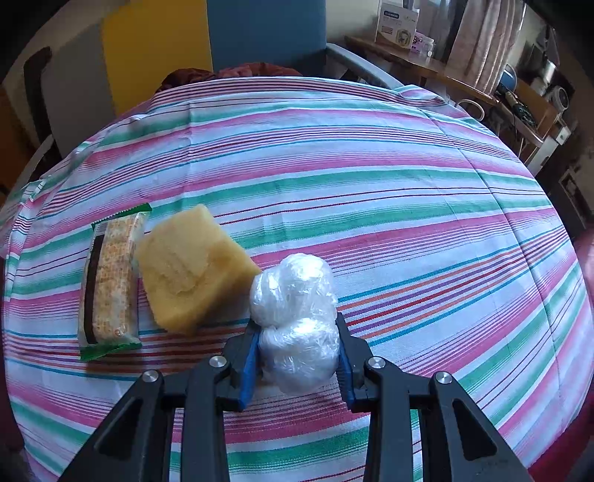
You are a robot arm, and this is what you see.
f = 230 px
Input: What is the distance between the camera and the point at <371, 147>?
Output: The point at <371, 147> sits about 7.9 inches away.
Input: Give the depth of the point at <379, 161> relative to the camera.
Output: Looks like 7.5 inches.
Input: camera to the point at <140, 129> distance pls
Output: Roughly 7.6 inches from the viewpoint.
Input: What's nearer the camera in this picture, the point at <465, 136> or the point at <303, 265>?
Output: Closer: the point at <303, 265>
Input: I need to know if the point at <265, 116> is closer than 3.7 inches to the camera. Answer yes or no.
Output: No.
Input: Range to the point at <360, 352>?
Output: 3.4 inches.
